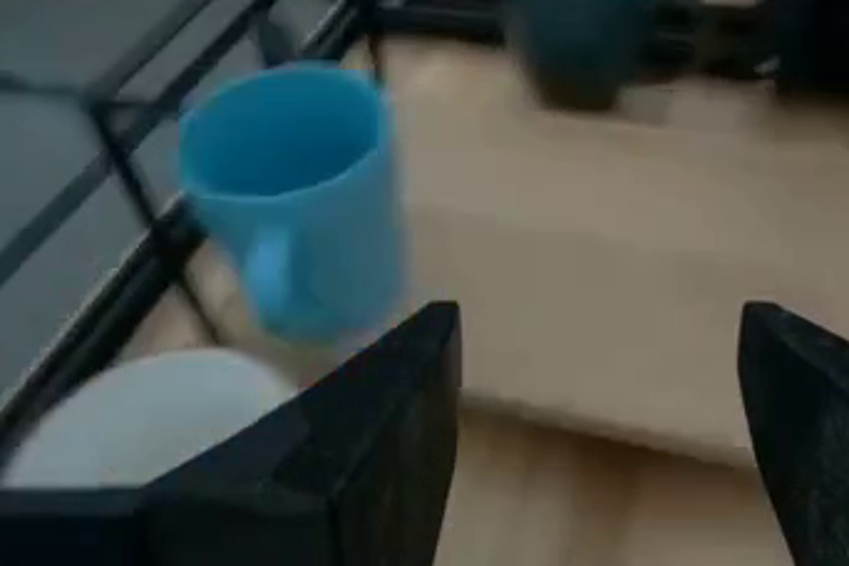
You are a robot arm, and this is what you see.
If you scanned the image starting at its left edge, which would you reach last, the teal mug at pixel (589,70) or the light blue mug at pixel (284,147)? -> the teal mug
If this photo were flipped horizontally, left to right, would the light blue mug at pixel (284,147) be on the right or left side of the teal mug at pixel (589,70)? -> right
